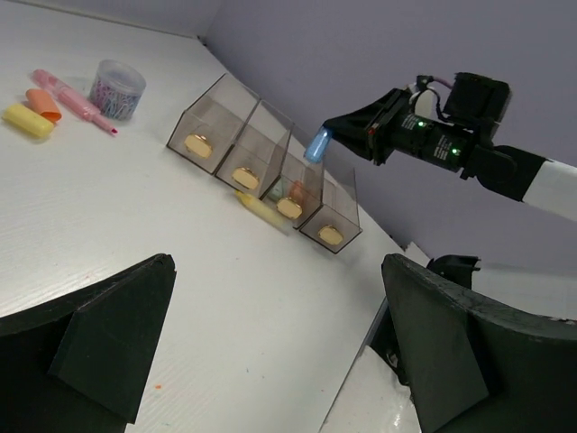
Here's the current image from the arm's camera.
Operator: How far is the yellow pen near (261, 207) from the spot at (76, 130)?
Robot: 0.255m.
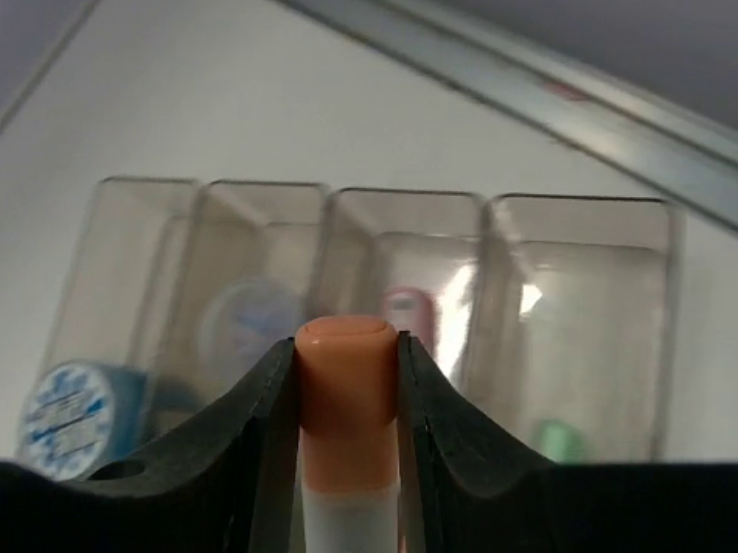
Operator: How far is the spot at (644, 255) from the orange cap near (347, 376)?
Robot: 0.213m.
